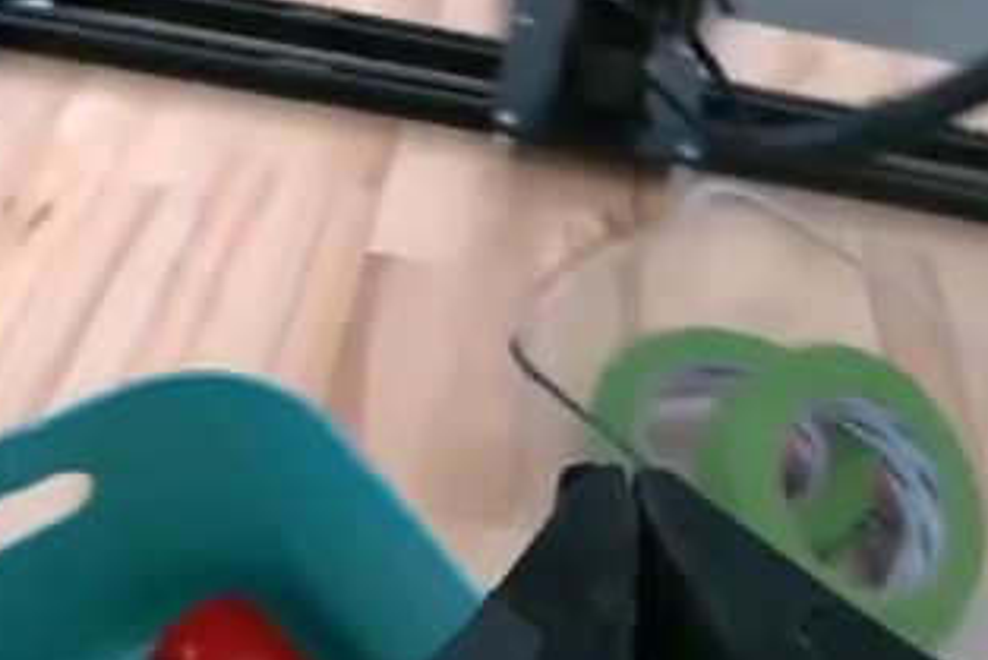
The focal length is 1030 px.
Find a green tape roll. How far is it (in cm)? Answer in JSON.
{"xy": [825, 371], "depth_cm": 40.3}
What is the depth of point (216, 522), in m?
0.352
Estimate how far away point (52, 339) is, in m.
0.468
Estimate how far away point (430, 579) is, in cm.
30.2
